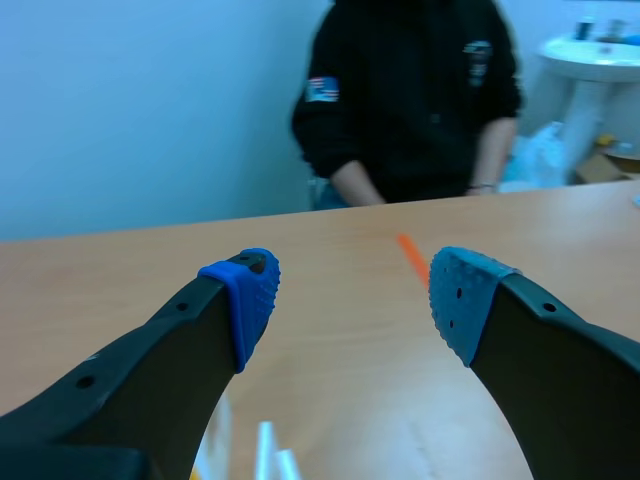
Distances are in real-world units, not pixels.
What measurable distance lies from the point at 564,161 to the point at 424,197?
911 mm

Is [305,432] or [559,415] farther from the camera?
[305,432]

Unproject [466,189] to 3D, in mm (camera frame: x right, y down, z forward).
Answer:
(322, -131, 883)

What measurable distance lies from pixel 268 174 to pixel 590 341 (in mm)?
979

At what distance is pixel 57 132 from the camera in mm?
782

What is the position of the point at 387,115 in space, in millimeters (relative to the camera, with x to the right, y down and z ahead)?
(129, -266, 788)

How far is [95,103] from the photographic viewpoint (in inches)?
30.63

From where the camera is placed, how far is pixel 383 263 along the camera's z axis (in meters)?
0.53

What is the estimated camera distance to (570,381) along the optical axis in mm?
82

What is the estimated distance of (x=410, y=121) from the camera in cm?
79.6

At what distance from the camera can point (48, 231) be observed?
0.88m

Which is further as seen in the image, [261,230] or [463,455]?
[261,230]

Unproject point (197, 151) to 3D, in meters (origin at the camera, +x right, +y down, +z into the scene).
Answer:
(-0.293, -0.224, 0.912)

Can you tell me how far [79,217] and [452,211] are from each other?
80.7 cm

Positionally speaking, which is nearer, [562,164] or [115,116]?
[115,116]

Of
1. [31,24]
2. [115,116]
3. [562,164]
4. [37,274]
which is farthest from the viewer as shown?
[562,164]

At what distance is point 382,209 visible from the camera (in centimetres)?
63.3

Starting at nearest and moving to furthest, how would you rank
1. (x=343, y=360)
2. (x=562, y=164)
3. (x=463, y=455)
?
(x=463, y=455)
(x=343, y=360)
(x=562, y=164)

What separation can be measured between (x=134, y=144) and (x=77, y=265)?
1.367ft

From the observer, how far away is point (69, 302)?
0.47m

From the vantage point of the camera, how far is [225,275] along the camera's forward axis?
0.11 metres

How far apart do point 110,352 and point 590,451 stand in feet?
0.32

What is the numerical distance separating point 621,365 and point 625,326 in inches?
18.43
